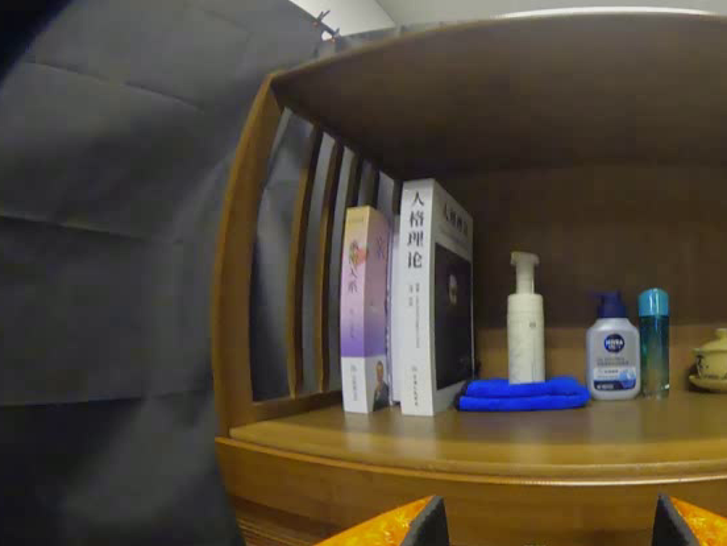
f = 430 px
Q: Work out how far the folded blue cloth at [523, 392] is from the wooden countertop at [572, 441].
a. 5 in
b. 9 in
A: a
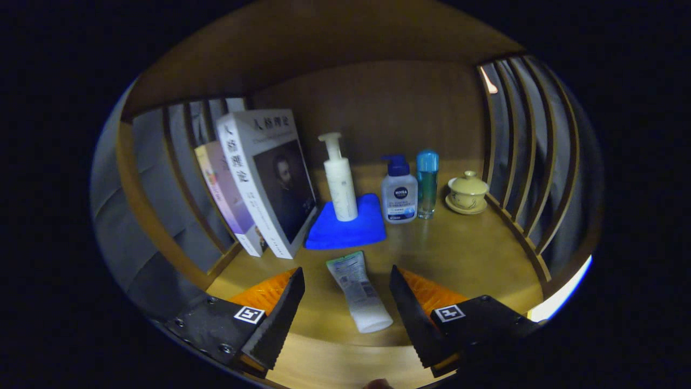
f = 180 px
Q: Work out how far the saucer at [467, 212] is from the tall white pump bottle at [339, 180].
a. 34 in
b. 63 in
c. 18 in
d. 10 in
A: d
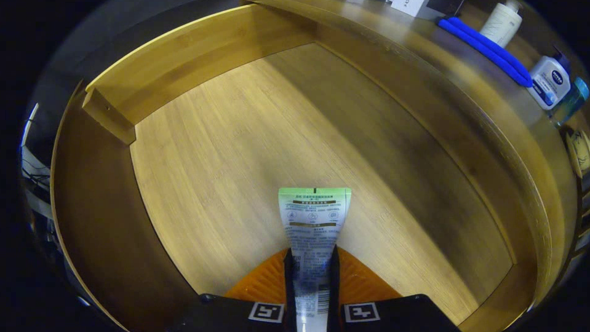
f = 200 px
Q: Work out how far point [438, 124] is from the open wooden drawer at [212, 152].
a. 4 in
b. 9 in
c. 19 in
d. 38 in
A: b
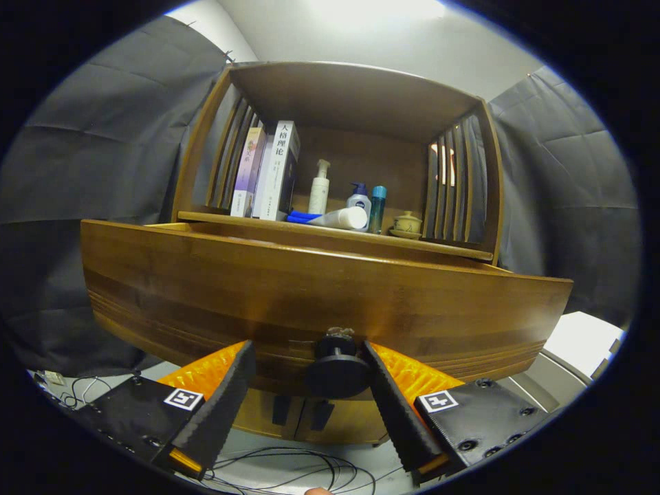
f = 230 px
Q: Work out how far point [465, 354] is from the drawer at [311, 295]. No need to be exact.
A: 6 in.
